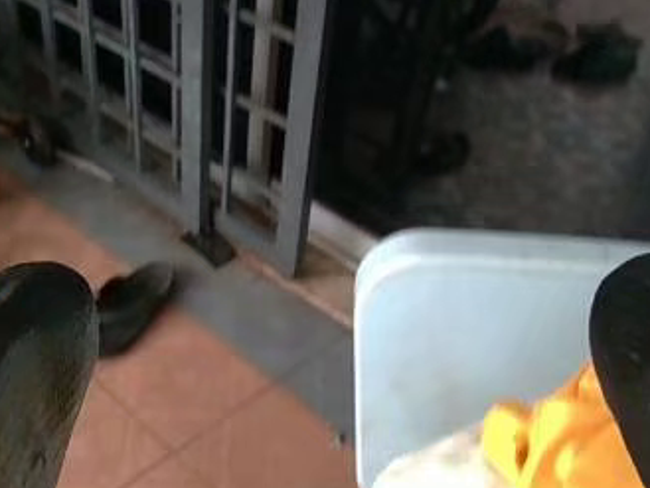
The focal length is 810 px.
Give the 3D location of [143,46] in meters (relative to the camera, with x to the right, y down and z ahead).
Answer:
(-0.296, -0.321, 1.292)

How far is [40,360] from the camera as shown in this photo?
0.262 ft

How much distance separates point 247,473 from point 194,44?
24.28 inches

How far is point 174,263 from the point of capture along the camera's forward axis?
1.289 metres

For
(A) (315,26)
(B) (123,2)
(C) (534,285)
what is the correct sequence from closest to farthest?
(C) (534,285) < (A) (315,26) < (B) (123,2)

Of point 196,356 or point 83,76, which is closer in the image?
point 196,356

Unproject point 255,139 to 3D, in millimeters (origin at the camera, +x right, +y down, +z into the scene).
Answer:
(-110, -164, 1253)

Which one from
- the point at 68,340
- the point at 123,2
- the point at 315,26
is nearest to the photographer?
the point at 68,340

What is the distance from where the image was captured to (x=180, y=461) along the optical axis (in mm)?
1014

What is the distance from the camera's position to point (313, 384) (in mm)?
1135

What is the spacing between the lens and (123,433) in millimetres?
1034

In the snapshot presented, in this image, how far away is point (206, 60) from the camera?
46.48 inches

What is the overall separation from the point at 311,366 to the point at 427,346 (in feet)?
2.492

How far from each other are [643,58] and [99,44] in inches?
35.02

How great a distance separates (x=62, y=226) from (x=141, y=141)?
198 millimetres

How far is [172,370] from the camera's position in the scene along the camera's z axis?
44.12 inches

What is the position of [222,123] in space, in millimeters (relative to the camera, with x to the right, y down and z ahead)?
(-166, -193, 1282)

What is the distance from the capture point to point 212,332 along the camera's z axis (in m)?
1.184

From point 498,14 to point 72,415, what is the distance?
40.43 inches

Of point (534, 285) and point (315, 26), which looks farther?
point (315, 26)

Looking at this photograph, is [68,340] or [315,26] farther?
[315,26]

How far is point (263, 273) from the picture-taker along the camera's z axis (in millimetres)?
1294

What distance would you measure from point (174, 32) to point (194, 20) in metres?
0.080
